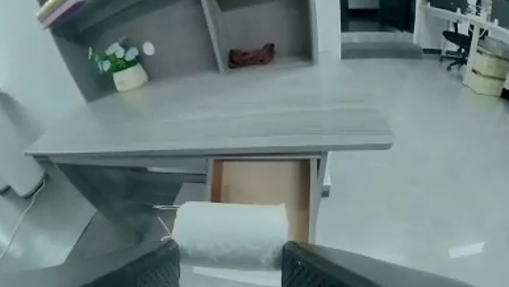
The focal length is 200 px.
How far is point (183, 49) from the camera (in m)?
0.578
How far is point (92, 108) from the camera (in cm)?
59.4
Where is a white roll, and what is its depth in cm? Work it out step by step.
Pixel: (228, 231)
Edge pixels: (229, 268), (231, 203)
Span in the image = sqrt((231 - 229)**2 + (268 - 203)**2) = 65 px
Actual span ~ 3.2 cm
Distance = focal length * actual span / span in the image = 200 * 3.2 / 65 = 9.8 cm
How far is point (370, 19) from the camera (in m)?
2.108
